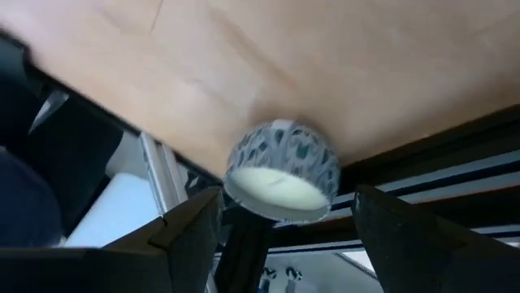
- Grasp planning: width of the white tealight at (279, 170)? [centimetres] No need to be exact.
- About 5 centimetres.
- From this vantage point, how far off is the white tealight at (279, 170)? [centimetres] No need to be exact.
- About 11 centimetres.
